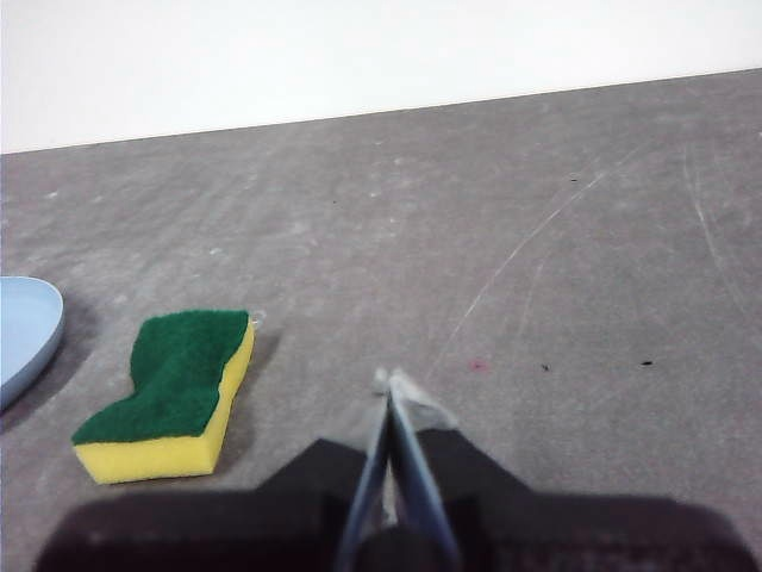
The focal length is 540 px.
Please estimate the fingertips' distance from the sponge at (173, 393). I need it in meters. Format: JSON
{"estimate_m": 0.174}

